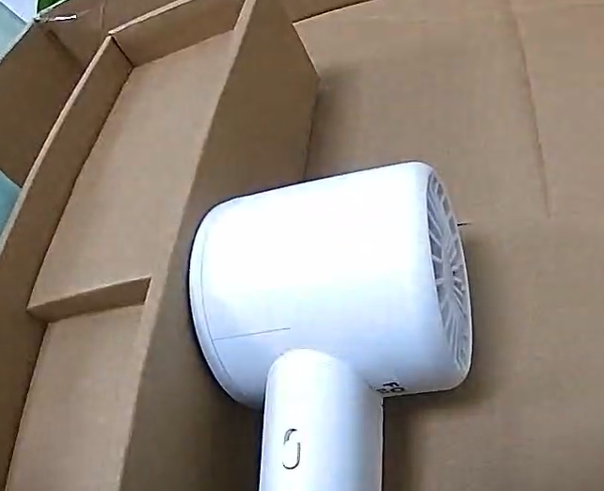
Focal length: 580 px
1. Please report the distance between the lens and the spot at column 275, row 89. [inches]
From the viewpoint of this photo, the spot at column 275, row 89 is 8.0 inches away.
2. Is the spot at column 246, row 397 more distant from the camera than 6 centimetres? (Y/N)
Y
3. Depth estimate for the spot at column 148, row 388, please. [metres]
The camera is separated from the spot at column 148, row 388 by 0.116 metres.
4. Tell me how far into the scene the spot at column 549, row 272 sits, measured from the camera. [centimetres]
The camera is separated from the spot at column 549, row 272 by 15.8 centimetres.
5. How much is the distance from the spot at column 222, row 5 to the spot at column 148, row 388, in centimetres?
As the crow flies, the spot at column 222, row 5 to the spot at column 148, row 388 is 16.6 centimetres.
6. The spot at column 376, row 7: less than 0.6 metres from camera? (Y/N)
Y
